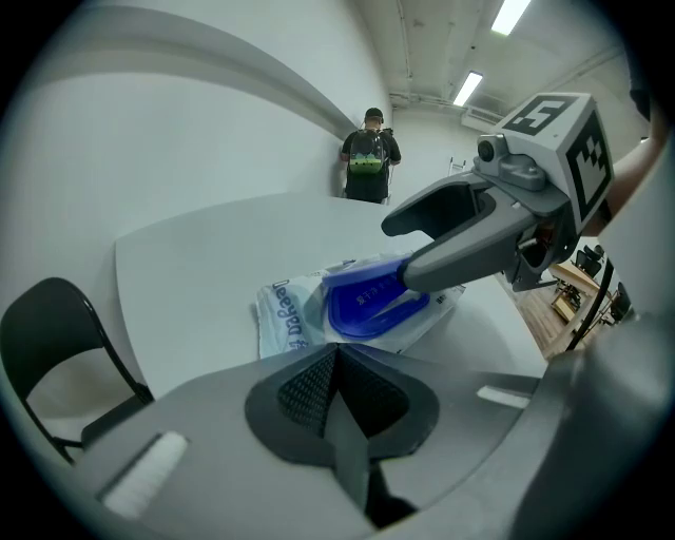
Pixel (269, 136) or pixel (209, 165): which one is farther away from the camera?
Pixel (269, 136).
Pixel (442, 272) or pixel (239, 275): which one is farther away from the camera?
Pixel (239, 275).
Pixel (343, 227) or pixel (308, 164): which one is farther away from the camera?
Pixel (308, 164).
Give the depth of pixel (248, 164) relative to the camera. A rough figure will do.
659 millimetres.
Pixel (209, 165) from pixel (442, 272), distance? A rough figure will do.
829 millimetres.
